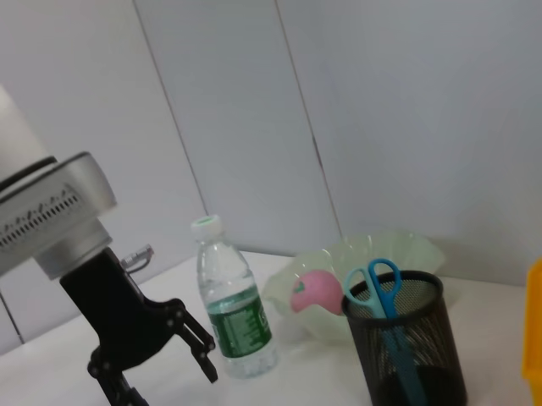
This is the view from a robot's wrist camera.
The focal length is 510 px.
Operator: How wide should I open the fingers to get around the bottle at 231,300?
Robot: 0.06 m.
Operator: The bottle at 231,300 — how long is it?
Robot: 0.18 m.
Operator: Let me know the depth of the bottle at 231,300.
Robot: 0.53 m.
